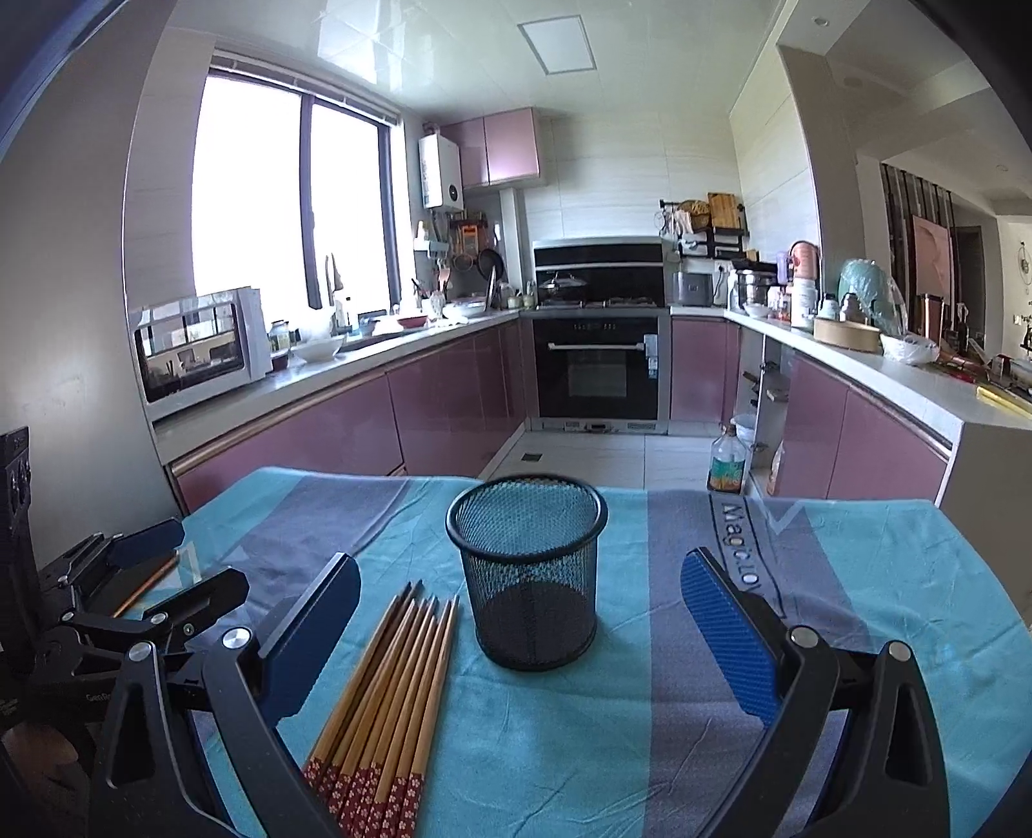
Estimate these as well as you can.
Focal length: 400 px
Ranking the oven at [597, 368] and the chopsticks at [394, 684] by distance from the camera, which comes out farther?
The oven
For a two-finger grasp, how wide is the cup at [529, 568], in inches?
2.9 inches
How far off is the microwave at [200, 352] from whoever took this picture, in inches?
26.3 inches
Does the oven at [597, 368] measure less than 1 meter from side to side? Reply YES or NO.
YES
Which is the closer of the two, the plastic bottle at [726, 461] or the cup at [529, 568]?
The cup
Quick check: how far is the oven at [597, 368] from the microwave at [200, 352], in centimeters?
207.1 centimeters
